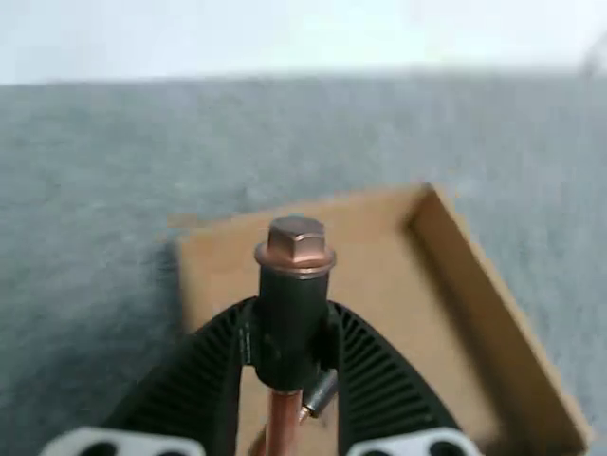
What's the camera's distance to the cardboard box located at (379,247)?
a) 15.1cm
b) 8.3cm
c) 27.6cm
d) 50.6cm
c
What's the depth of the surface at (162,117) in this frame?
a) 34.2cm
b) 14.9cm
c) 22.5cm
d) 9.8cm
a
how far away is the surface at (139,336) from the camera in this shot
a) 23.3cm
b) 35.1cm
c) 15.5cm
a
